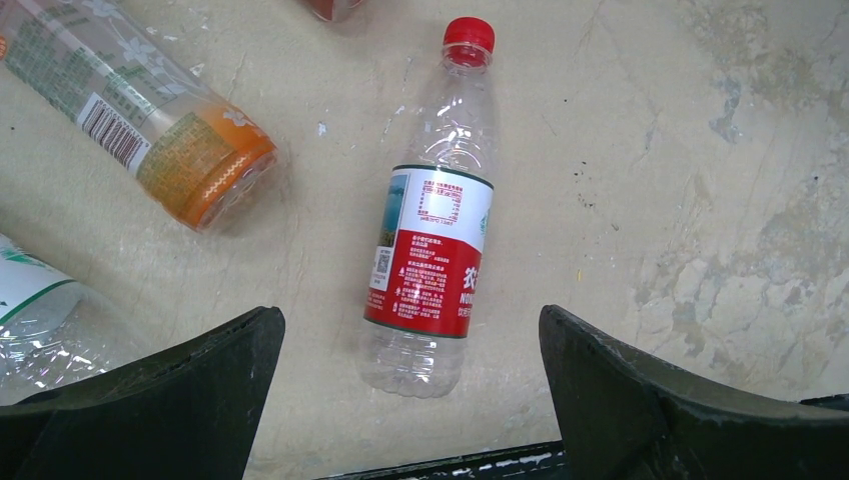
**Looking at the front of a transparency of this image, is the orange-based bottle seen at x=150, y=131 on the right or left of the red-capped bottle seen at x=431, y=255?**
left

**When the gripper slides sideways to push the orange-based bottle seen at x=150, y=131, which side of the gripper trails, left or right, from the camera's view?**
right

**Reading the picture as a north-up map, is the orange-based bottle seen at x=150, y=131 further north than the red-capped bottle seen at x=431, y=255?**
yes

